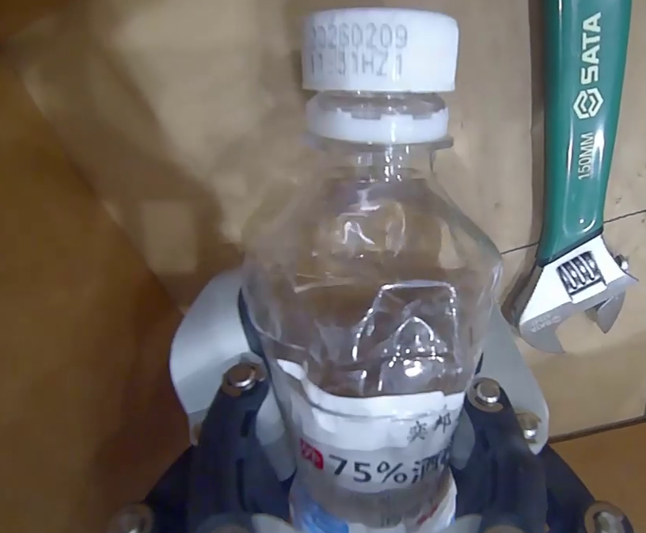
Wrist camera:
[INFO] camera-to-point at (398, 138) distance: 72 millimeters.
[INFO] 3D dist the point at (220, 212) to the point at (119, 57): 48 millimeters.
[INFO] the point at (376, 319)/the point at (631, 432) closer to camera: The point at (376, 319).
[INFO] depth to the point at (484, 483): 69 millimeters.
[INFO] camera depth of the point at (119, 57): 111 millimeters.
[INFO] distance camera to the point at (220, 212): 130 millimeters.
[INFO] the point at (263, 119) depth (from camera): 114 millimeters.
